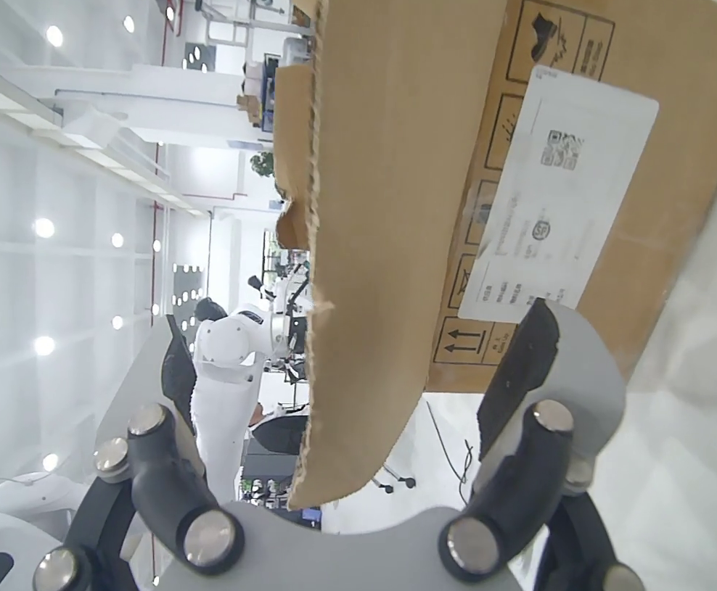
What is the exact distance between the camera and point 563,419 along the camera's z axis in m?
0.074

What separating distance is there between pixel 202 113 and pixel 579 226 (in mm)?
5924

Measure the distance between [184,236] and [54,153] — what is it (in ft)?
9.199

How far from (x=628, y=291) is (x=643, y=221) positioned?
43 mm

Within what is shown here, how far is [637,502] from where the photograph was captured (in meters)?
0.218

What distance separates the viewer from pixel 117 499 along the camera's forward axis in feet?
0.228

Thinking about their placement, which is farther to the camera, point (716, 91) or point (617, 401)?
point (716, 91)

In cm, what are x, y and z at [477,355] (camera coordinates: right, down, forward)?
(6.9, 3.5, 20.1)

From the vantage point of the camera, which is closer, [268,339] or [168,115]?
[268,339]

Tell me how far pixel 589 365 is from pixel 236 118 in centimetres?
599.1

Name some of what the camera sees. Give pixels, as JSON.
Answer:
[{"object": "smooth white paper label", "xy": [558, 201]}]

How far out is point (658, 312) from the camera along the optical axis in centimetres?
21.5

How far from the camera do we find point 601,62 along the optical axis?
150mm

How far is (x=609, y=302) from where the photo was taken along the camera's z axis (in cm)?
20.3

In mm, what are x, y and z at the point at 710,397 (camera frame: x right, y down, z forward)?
(197, 57, 180)

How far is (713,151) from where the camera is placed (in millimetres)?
173

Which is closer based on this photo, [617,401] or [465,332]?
[617,401]

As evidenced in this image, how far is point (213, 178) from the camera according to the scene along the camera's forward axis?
6695 millimetres
